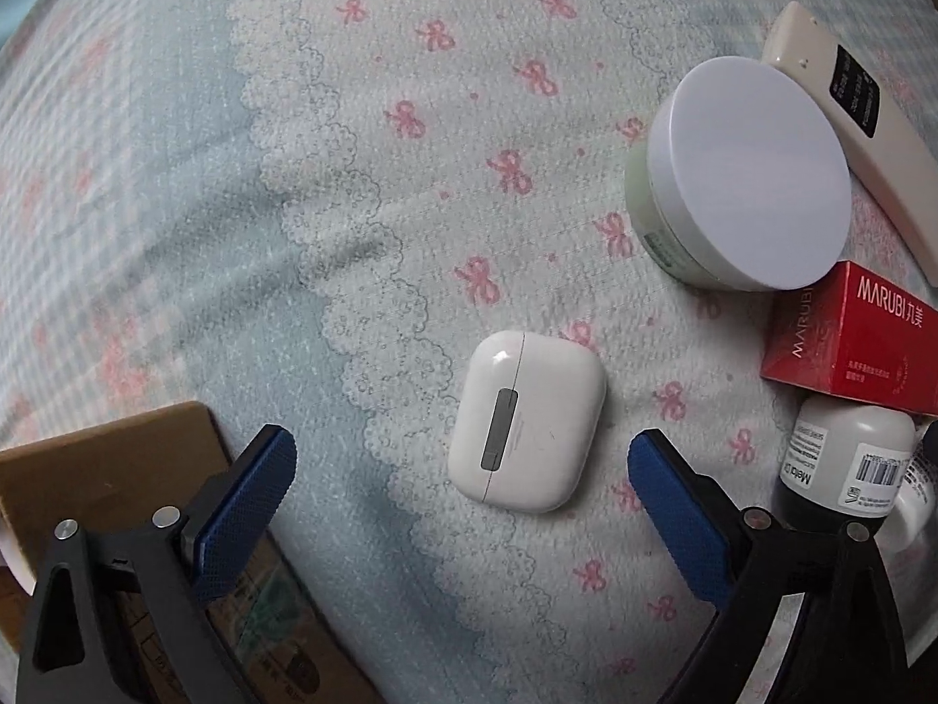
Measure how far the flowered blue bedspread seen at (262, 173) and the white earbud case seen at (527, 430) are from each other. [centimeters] 13.8
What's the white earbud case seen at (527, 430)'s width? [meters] 0.045
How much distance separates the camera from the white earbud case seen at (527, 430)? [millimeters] 128
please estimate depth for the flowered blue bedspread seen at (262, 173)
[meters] 0.143
